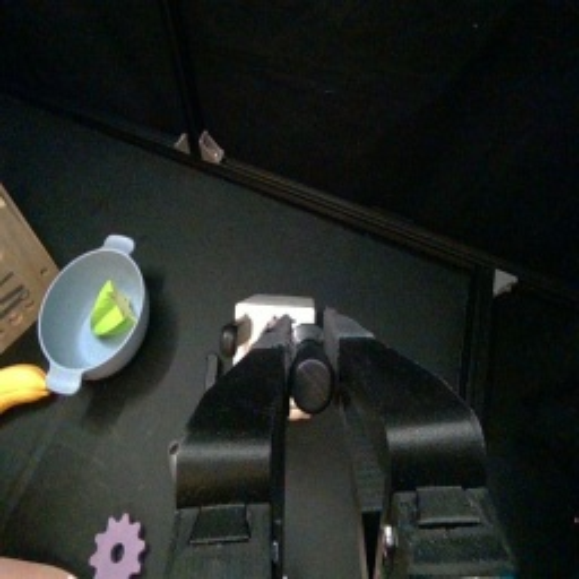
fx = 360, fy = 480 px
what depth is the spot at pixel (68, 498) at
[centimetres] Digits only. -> 37.8
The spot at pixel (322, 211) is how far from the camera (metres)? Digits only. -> 0.510
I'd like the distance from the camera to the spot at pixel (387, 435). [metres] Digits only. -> 0.074
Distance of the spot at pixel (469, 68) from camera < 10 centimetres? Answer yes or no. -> no
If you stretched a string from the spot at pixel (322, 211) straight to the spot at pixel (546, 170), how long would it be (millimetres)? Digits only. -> 264
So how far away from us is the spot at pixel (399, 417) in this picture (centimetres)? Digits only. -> 7.7
